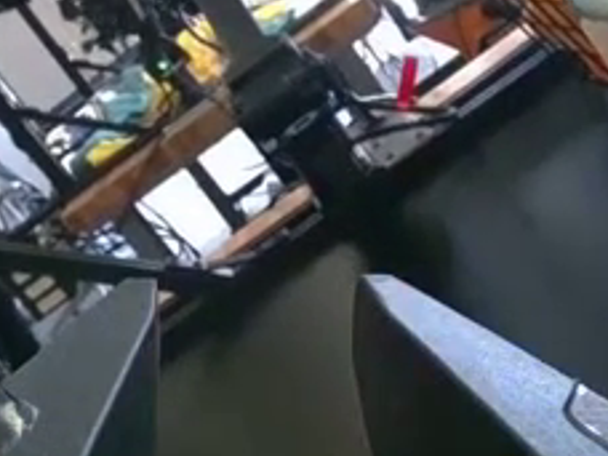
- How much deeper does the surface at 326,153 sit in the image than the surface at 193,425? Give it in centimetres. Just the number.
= 11.5
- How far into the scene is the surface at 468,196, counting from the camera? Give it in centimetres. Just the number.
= 65.8
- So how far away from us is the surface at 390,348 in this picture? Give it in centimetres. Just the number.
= 9.7
